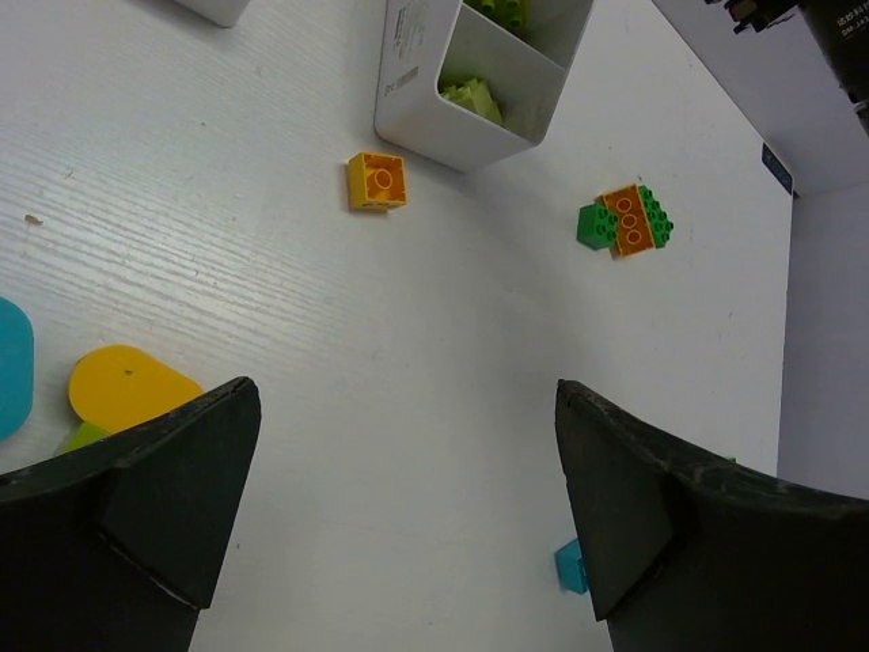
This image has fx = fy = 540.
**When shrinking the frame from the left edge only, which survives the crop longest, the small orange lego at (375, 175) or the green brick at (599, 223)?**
The green brick

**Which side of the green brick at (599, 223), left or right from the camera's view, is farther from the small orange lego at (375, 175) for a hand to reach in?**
Right

